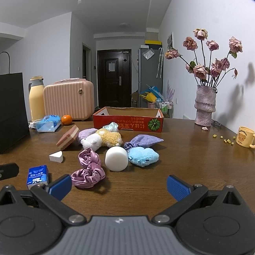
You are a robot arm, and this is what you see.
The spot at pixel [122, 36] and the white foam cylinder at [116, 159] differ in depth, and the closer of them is the white foam cylinder at [116, 159].
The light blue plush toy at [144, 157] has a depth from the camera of 38 centimetres.
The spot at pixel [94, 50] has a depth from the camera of 437 centimetres.
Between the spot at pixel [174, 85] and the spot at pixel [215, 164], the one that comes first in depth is the spot at pixel [215, 164].
